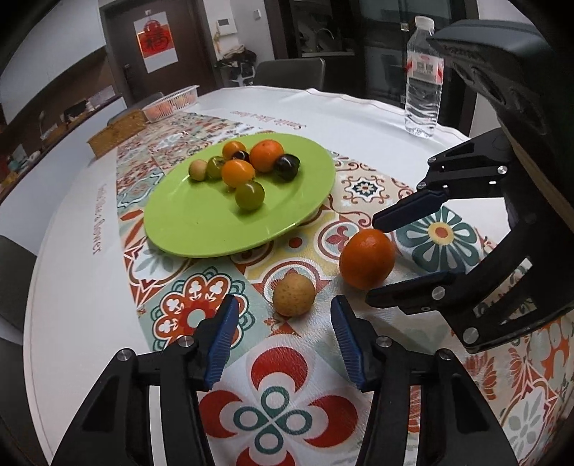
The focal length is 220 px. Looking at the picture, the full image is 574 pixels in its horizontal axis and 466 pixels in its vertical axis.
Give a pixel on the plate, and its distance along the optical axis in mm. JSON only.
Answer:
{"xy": [201, 229], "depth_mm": 197}

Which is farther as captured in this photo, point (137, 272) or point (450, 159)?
point (137, 272)

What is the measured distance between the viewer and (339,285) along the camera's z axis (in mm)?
151

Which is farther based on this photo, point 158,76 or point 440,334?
point 158,76

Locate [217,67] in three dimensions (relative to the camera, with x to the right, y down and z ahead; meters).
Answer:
(-0.649, -1.710, 1.556)

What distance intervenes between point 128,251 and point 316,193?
0.702 ft

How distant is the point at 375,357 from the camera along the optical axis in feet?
0.221

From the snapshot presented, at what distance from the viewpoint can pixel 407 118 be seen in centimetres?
28.9

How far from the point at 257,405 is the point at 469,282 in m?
0.131

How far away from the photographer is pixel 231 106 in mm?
547

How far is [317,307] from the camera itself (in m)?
0.143

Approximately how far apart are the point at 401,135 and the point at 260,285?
328 mm

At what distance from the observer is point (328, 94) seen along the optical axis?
0.502 m

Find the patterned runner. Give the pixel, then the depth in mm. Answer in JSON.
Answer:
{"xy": [276, 405], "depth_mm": 105}

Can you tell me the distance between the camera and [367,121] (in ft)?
1.129

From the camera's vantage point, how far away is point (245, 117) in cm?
43.2

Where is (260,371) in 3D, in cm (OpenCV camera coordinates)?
(-1.5, 7.9, 12.0)

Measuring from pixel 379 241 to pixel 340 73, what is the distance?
8.464ft

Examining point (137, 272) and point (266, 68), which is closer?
point (137, 272)

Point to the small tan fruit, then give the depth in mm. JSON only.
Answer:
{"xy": [293, 295], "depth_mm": 129}
